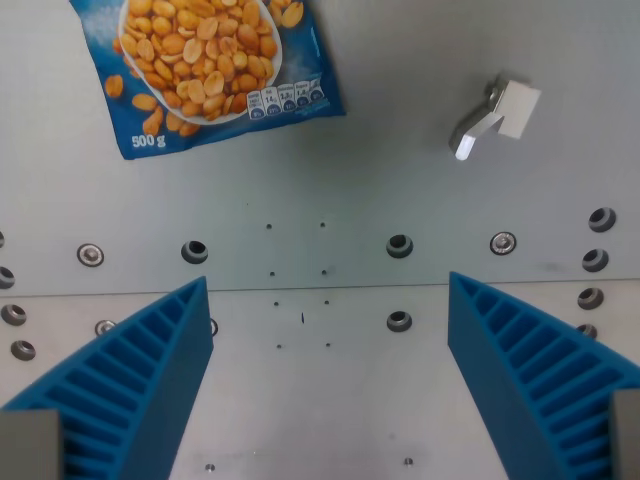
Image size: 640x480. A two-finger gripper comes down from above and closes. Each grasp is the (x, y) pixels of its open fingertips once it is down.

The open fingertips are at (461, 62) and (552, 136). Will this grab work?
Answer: Yes

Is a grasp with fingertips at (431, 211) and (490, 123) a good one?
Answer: No

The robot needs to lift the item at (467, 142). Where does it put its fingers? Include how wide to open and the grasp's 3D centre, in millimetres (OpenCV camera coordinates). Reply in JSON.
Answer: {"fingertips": [[461, 97], [522, 143]], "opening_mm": 50, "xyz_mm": [104, -81, 372]}

